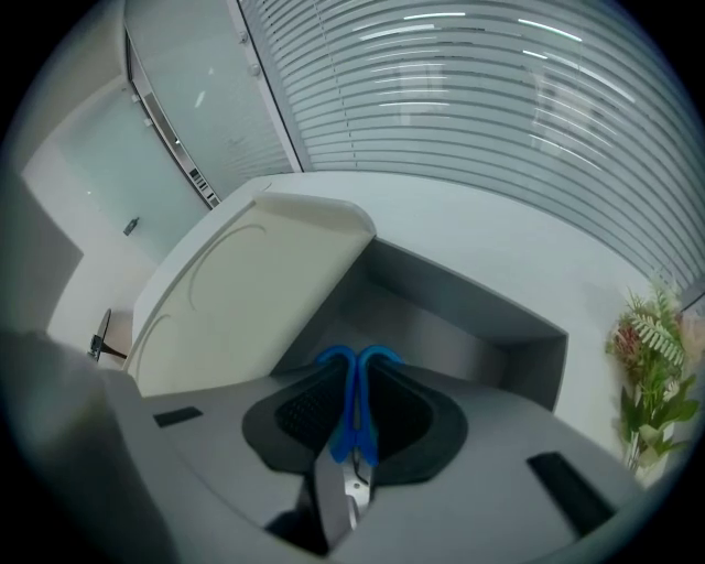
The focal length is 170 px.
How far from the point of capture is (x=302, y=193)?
0.916ft

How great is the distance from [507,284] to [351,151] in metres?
0.356

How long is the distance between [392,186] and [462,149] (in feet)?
0.431

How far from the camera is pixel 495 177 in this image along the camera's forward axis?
0.628 feet

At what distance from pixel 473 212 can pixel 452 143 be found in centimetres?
13.2

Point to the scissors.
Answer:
[355,416]

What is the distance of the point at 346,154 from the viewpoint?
31.0 centimetres

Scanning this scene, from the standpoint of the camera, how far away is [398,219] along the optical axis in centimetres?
18.4

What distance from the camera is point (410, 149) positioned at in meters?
0.238

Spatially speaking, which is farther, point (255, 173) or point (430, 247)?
point (255, 173)

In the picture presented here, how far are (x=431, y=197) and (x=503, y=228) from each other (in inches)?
3.85

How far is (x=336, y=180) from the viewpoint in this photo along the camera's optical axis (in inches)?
10.93

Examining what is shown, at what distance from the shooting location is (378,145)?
0.860 ft

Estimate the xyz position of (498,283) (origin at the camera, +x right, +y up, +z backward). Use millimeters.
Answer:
(125, -4, -117)

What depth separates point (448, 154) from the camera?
0.690 feet

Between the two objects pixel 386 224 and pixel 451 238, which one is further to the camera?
pixel 386 224

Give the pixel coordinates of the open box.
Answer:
[474,331]

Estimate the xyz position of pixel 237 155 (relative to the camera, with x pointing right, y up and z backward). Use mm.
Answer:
(-461, 488, -488)

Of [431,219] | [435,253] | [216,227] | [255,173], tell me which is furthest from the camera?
[255,173]
